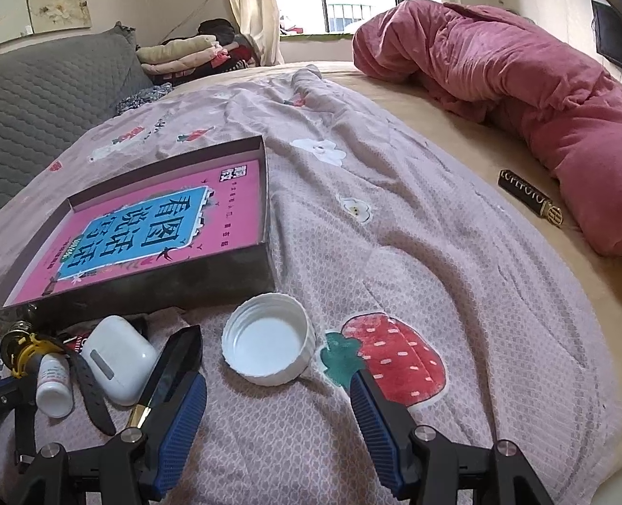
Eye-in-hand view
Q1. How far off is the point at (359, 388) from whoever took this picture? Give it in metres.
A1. Roughly 0.100 metres from the viewpoint.

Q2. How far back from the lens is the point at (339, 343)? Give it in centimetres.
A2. It's 14.9 centimetres away.

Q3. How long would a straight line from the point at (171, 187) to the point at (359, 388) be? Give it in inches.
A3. Approximately 12.5 inches.

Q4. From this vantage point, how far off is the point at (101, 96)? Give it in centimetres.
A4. Looks like 98.5 centimetres.

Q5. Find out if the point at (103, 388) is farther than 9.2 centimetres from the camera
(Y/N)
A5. Y

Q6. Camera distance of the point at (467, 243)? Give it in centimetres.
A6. The camera is 21.2 centimetres from the point at (467, 243).

